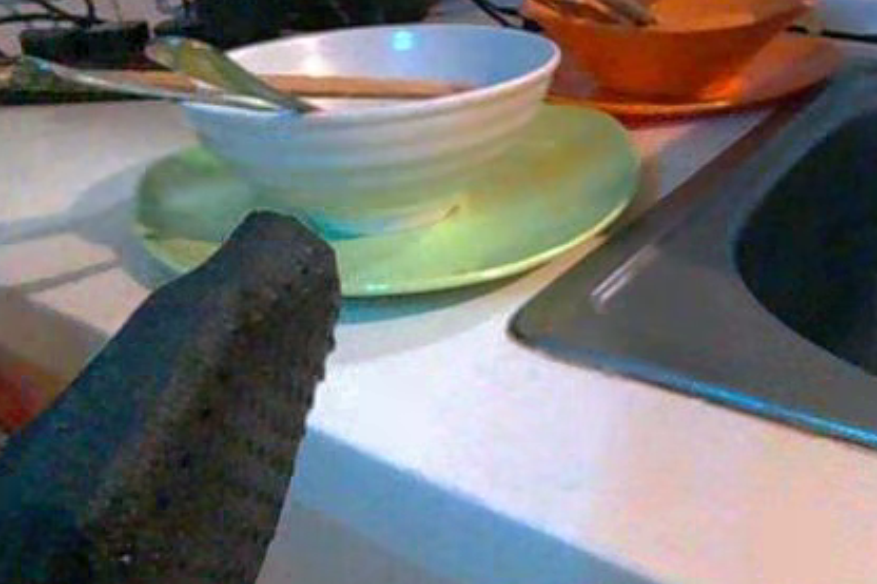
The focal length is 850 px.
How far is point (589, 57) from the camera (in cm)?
50.7
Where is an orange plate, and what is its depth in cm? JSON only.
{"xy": [793, 64], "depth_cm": 53.1}
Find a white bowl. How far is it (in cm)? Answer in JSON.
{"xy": [365, 165], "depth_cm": 30.2}
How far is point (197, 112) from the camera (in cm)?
30.0
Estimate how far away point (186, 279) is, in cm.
8.0
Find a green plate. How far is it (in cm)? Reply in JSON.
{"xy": [563, 184], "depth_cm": 37.1}
